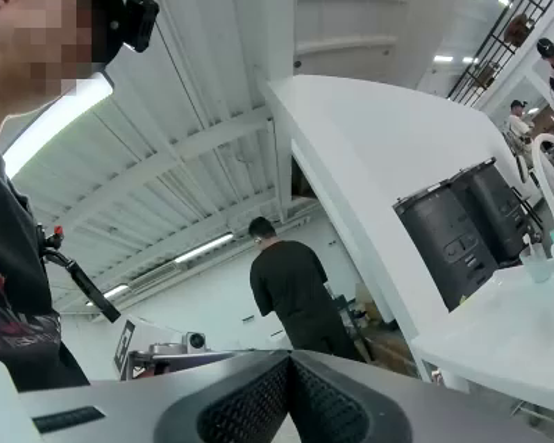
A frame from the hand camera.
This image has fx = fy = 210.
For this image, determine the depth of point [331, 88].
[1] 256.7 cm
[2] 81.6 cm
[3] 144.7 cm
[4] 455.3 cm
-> 1
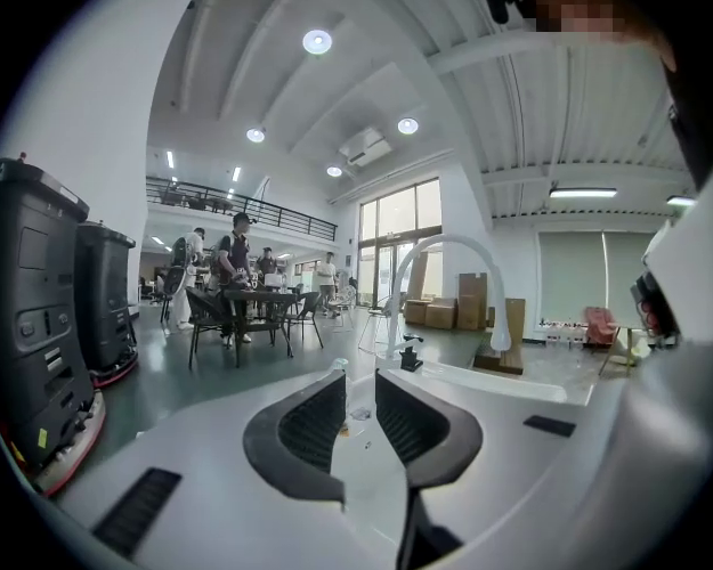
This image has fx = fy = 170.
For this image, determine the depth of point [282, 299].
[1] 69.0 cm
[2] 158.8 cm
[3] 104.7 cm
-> 2
